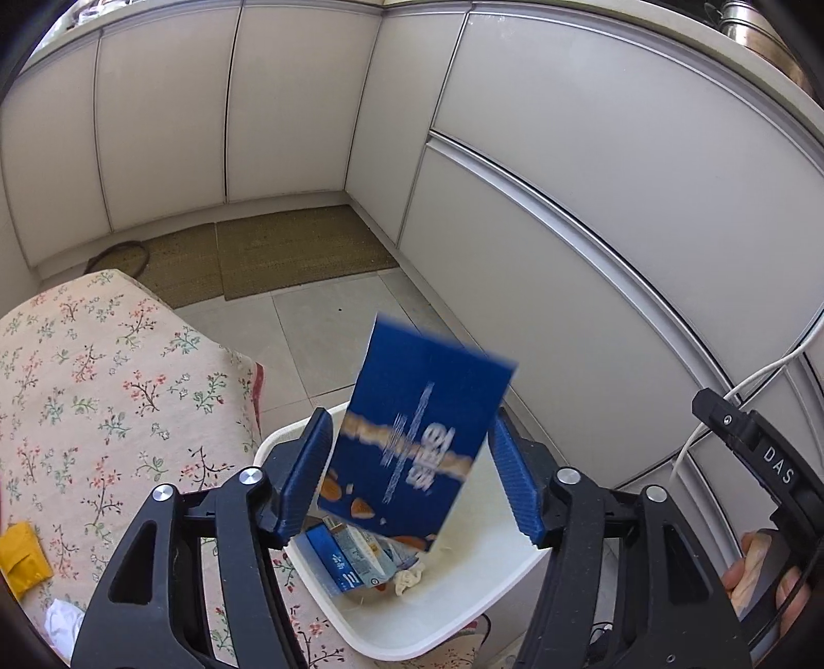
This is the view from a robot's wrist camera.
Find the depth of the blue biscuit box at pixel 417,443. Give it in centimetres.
10.6 cm
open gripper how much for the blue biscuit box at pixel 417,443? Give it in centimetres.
4.9 cm
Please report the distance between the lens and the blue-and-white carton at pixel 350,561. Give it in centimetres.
33.4 cm
